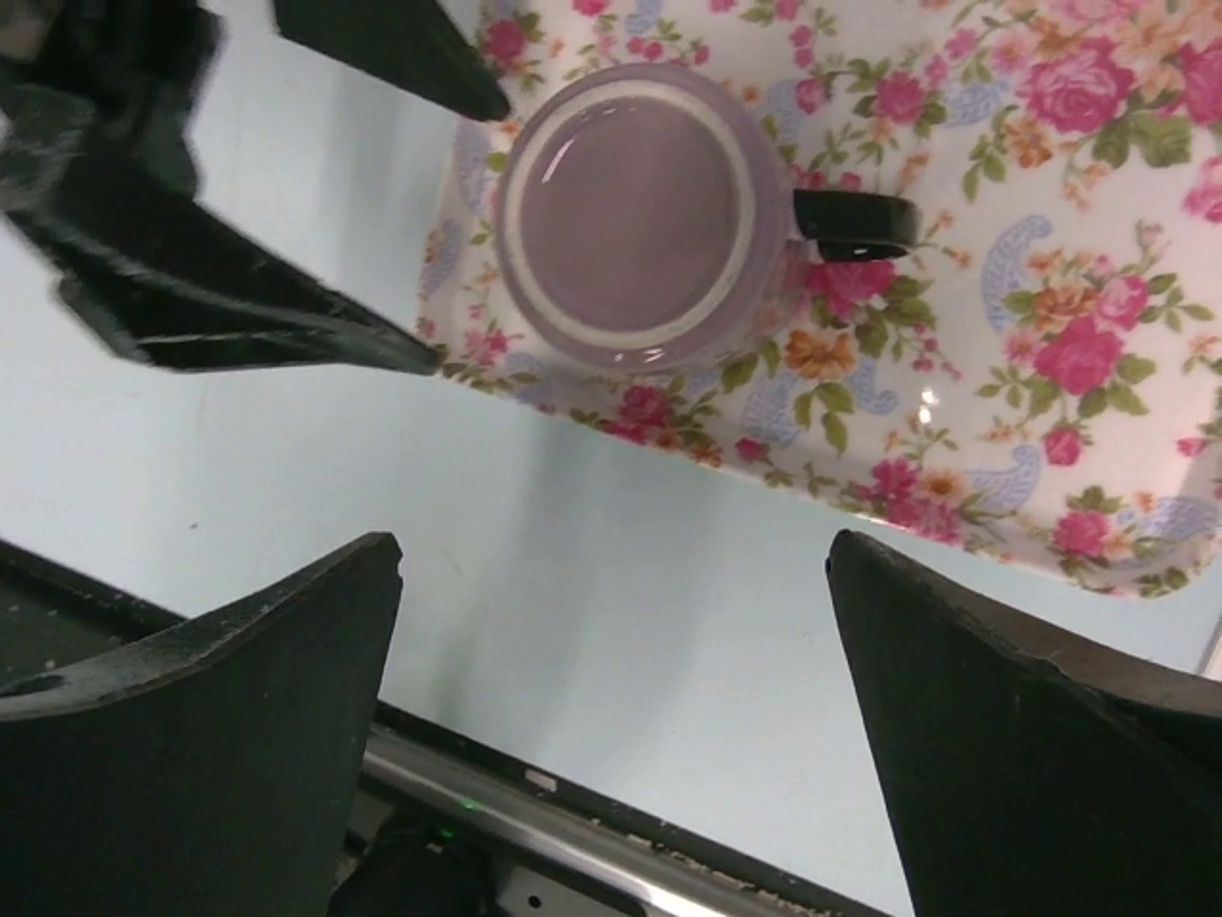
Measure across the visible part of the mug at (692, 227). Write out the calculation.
Physical size ~ 7.5 cm
Endpoints: (606, 370), (757, 122)
Size in pixels = sqrt((757 - 606)**2 + (370 - 122)**2) = 290 px
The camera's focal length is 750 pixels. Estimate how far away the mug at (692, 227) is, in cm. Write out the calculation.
Depth = focal length * physical size / size in pixels = 750 * 7.5 / 290 = 19.4 cm
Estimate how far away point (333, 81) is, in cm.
31.7
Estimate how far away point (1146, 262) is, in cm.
24.1
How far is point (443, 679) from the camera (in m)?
0.339
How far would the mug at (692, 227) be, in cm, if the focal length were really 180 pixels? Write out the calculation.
Depth = focal length * physical size / size in pixels = 180 * 7.5 / 290 = 4.7 cm
